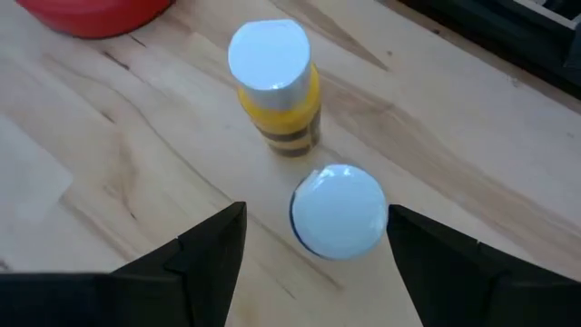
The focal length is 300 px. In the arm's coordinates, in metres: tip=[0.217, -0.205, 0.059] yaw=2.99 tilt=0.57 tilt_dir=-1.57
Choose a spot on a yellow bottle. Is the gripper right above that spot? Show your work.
Yellow bottle: at (271, 86)
Going straight down, the gripper lands at: (319, 214)
Gap right in the image ~ -0.014 m
Gap up in the image ~ 0.038 m
Image right, in the arm's axes = (cos(yaw), sin(yaw)) = (cos(2.99), sin(2.99)) = (-0.989, 0.151)
Image up, in the arm's axes = (-sin(yaw), cos(yaw)) = (-0.151, -0.989)
Move = gap right * image right + gap up * image up = -0.014 * (-0.989, 0.151) + 0.038 * (-0.151, -0.989) = (0.008, -0.040) m
Goal = tip + move = (0.217, -0.205) + (0.008, -0.040) = (0.225, -0.245) m
Length of the move = sqrt(0.008**2 + (-0.040)**2) = 0.041 m
Lined up (within 0.02 m)? 0.041 >= 0.02, so no
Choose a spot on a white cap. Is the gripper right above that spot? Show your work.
White cap: at (339, 211)
Going straight down, the gripper lands at: (319, 214)
Gap right in the image ~ 0.006 m
Gap up in the image ~ 0.000 m
Image right, in the arm's axes = (cos(yaw), sin(yaw)) = (cos(2.99), sin(2.99)) = (-0.989, 0.151)
Image up, in the arm's axes = (-sin(yaw), cos(yaw)) = (-0.151, -0.989)
Move = gap right * image right + gap up * image up = 0.006 * (-0.989, 0.151) + 0.000 * (-0.151, -0.989) = (-0.006, 0.001) m
Goal = tip + move = (0.217, -0.205) + (-0.006, 0.001) = (0.211, -0.204) m
Length of the move = sqrt((-0.006)**2 + 0.001**2) = 0.006 m
Lined up (within 0.02 m)? 0.006 < 0.02, so yes
